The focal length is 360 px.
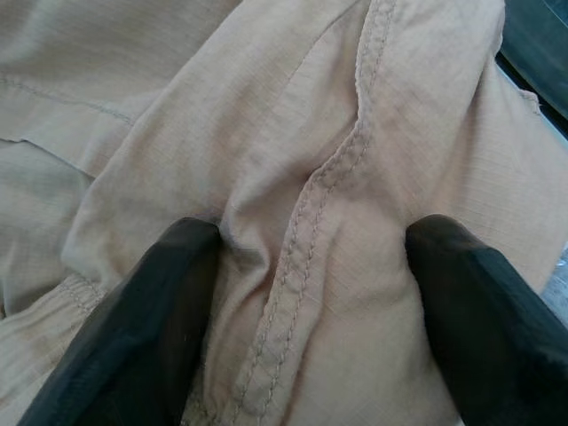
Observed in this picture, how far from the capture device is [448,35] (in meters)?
0.10

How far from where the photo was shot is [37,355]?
8.1cm

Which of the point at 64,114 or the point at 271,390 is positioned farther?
the point at 64,114

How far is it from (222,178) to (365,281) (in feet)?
0.14

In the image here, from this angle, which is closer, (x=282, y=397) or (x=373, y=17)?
(x=282, y=397)

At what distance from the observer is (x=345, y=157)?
0.286 feet

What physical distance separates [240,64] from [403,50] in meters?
0.04

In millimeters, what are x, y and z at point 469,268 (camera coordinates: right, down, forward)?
(37, 12, 71)

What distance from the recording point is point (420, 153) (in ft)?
0.32

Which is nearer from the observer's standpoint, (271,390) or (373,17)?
(271,390)

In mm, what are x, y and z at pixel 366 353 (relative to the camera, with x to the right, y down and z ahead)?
(18, 32, 80)

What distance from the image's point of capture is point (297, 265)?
0.08m

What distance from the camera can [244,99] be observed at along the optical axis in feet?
0.31

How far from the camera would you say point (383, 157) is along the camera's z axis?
91 millimetres

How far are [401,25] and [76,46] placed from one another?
95 mm

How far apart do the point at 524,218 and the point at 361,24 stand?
0.07 meters

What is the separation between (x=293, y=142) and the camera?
8.8 cm

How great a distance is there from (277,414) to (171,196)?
5.7 centimetres

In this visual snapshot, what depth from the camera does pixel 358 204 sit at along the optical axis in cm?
9.0

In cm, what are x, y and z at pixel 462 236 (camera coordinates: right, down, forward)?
(3.9, 0.6, 7.9)

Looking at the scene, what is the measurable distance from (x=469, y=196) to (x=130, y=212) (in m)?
0.10
